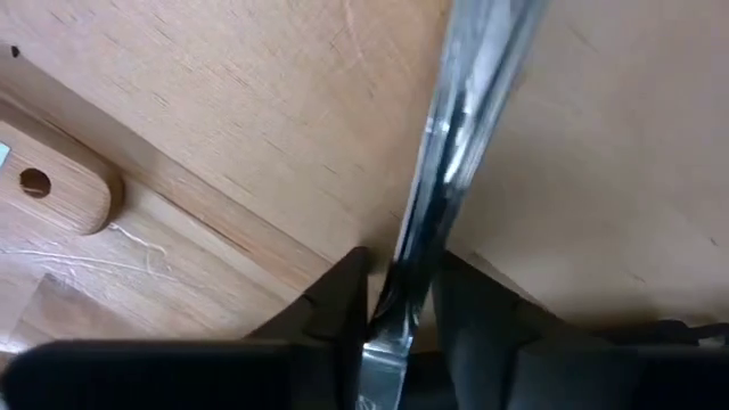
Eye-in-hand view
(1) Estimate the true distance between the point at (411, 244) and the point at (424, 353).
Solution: 1.5 inches.
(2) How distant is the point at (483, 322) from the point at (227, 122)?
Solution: 2.9 inches.
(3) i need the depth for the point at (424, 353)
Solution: 4.1 inches.
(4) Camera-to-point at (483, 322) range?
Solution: 2.7 inches.
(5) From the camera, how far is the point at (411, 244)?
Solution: 3.4 inches.
